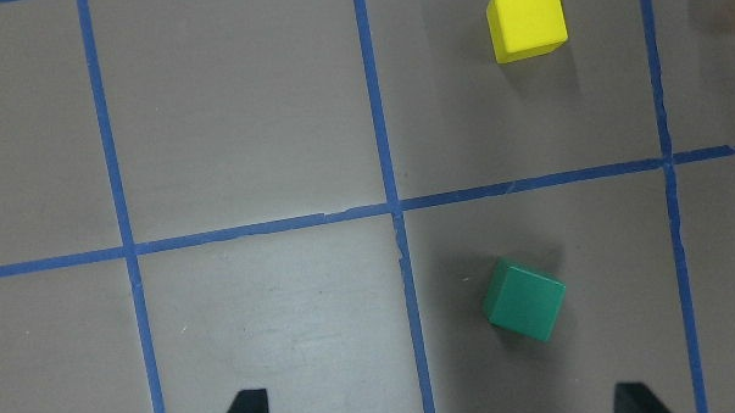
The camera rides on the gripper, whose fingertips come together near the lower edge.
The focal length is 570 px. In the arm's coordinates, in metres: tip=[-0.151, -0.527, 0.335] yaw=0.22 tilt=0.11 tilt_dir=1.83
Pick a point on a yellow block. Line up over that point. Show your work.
Yellow block: at (527, 22)
Spot straight below the gripper: (413, 260)
Offset right in the picture ≈ 0.092 m
Offset up in the picture ≈ 0.191 m
Picture right, in the arm's axes = (cos(yaw), sin(yaw)) = (cos(0.22), sin(0.22)) = (0.976, 0.218)
Picture up, in the arm's axes = (-sin(yaw), cos(yaw)) = (-0.218, 0.976)
Move = offset right × picture right + offset up × picture up = 0.092 × (0.976, 0.218) + 0.191 × (-0.218, 0.976) = (0.048, 0.206) m
New position = tip + move = (-0.151, -0.527) + (0.048, 0.206) = (-0.103, -0.321) m
Distance to move = √(0.048² + 0.206²) = 0.212 m
Already lined up (within 0.02 m)? 0.212 ≥ 0.02, so no
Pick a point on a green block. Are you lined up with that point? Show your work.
Green block: at (524, 300)
Spot straight below the gripper: (413, 260)
Offset right in the picture ≈ 0.086 m
Offset up in the picture ≈ -0.027 m
Picture right, in the arm's axes = (cos(yaw), sin(yaw)) = (cos(0.22), sin(0.22)) = (0.976, 0.218)
Picture up, in the arm's axes = (-sin(yaw), cos(yaw)) = (-0.218, 0.976)
Move = offset right × picture right + offset up × picture up = 0.086 × (0.976, 0.218) + (-0.027) × (-0.218, 0.976) = (0.090, -0.008) m
New position = tip + move = (-0.151, -0.527) + (0.090, -0.008) = (-0.061, -0.535) m
Distance to move = √(0.090² + (-0.008)²) = 0.090 m
Lined up (within 0.02 m)? 0.090 ≥ 0.02, so no
